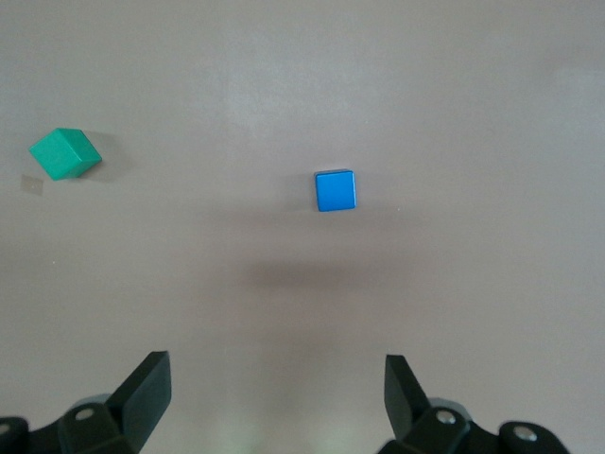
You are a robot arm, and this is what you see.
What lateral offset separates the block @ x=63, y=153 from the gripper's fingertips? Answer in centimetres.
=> Close to 29.1 centimetres to the left.
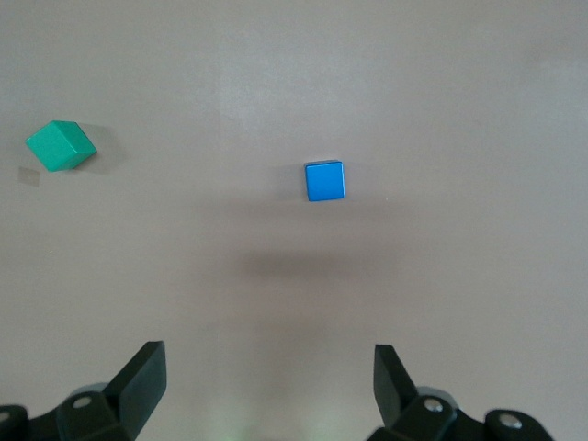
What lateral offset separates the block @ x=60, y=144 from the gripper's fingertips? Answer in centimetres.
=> Close to 29.2 centimetres to the left.
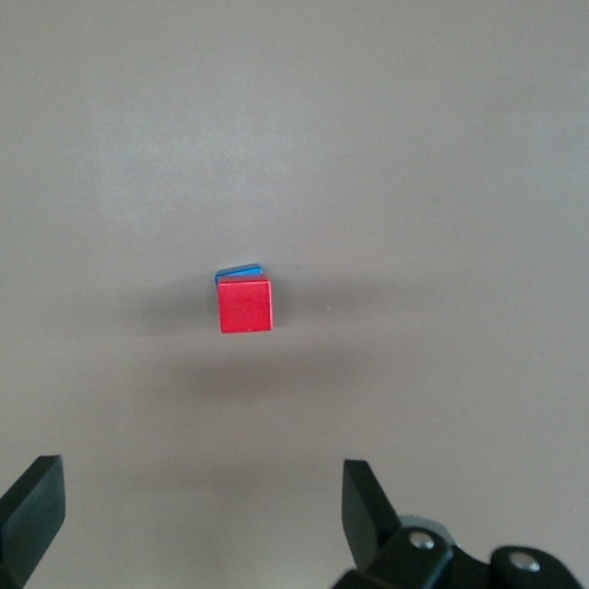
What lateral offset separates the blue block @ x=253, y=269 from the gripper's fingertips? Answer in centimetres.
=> Close to 2.9 centimetres to the right.
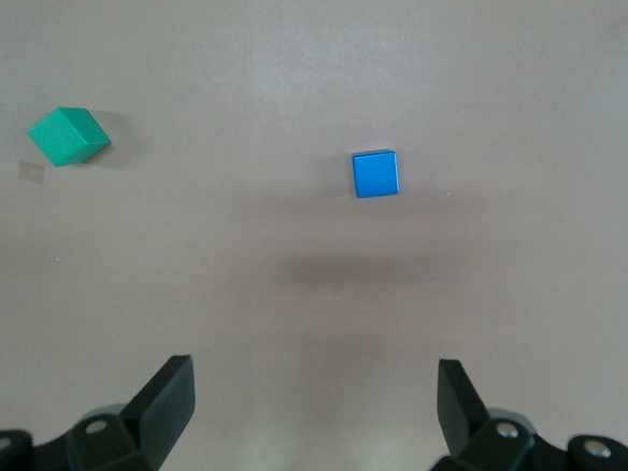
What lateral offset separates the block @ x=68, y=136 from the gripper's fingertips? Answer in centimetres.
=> Close to 29.7 centimetres to the left.
